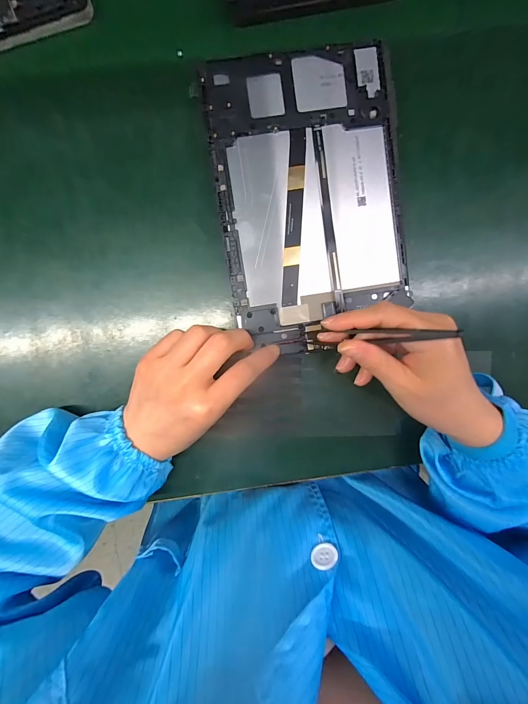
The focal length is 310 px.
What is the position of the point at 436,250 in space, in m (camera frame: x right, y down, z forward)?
(0.163, -0.096, 0.296)

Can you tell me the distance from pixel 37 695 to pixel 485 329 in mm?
407

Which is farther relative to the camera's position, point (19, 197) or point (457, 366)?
point (19, 197)

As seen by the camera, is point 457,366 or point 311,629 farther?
point 457,366

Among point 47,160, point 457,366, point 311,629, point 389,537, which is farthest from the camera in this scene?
point 47,160

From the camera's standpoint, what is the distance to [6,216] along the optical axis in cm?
27.2

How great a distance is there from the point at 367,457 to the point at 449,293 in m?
0.176

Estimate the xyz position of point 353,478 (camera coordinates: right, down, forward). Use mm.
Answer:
(91, 130, 322)

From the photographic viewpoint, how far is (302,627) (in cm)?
18.0

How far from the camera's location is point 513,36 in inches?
11.27

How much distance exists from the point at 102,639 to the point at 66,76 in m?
0.426

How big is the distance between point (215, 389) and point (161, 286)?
12.4 cm

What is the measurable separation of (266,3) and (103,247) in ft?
0.814

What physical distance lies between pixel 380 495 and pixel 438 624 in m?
0.104

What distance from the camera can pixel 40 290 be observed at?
0.282 m

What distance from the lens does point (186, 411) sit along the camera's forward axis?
22.1 cm

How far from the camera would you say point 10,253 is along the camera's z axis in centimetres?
27.7

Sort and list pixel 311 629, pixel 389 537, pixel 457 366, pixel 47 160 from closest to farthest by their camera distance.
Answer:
pixel 311 629
pixel 457 366
pixel 389 537
pixel 47 160

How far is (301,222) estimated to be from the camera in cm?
26.7

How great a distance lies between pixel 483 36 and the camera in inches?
11.13

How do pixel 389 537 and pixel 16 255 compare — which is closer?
pixel 389 537

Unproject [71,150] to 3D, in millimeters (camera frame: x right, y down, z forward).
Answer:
(-168, -176, 273)

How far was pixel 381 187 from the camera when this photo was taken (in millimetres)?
267
